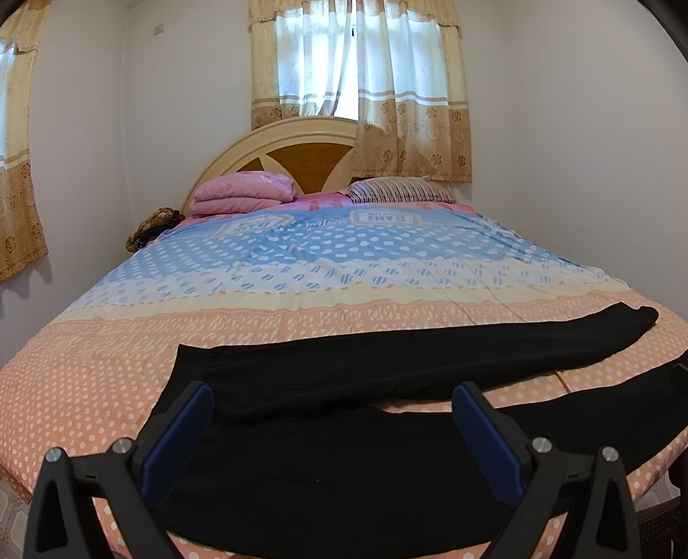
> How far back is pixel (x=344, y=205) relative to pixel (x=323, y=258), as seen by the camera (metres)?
~0.727 m
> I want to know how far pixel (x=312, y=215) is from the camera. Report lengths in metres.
~1.241 m
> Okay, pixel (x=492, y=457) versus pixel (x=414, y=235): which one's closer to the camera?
Pixel (x=492, y=457)
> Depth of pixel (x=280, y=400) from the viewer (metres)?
~0.267 m
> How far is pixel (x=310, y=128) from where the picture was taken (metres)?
~1.688 m
